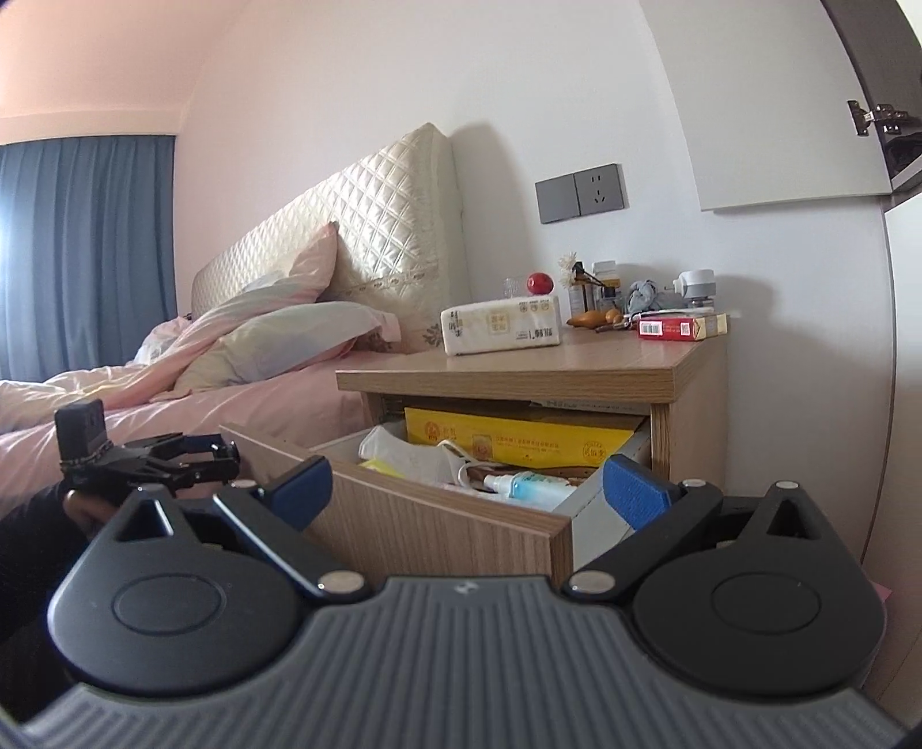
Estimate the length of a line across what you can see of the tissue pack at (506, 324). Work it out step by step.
Real size ≈ 14.1 cm
Endpoints: (442, 332), (560, 318)
Size in pixels = √((560 − 442)² + (332 − 318)²) = 119 px
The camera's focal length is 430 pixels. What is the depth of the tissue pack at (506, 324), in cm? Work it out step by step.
Depth = focal length × real size / size in pixels = 430 × 14.1 / 119 = 50.9 cm
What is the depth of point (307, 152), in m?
1.27
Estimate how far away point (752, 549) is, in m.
0.06
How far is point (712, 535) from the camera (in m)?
0.08
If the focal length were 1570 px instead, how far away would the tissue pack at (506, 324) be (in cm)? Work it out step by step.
Depth = focal length × real size / size in pixels = 1570 × 14.1 / 119 = 186.0 cm
